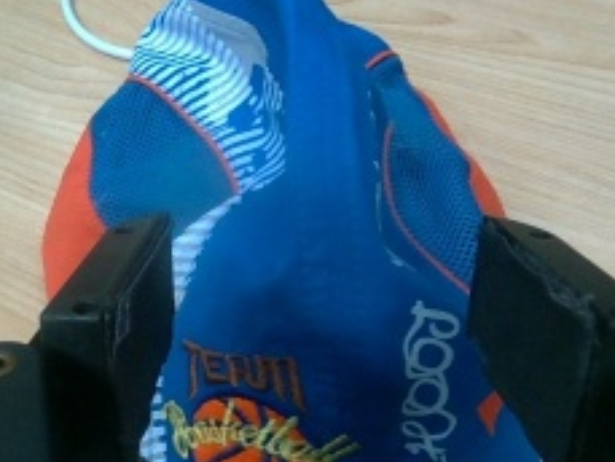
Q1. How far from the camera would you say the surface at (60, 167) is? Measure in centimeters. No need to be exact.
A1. 25

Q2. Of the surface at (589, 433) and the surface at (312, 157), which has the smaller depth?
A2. surface at (589, 433)

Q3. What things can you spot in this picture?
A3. Blue and orange fabric item, wood-grain surface, black gripper fingers, white cord

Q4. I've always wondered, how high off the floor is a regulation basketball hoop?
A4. 10 feet (about 3.05 m)

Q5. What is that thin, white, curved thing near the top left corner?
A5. It looks like a white cord or cable.

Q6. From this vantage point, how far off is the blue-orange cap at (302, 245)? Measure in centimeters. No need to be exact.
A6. 12

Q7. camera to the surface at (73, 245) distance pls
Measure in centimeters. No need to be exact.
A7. 20

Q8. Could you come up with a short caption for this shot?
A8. Gripper over sporty embroidered fabric

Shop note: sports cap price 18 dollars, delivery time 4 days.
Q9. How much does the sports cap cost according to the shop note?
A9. The sports cap costs 18 dollars.

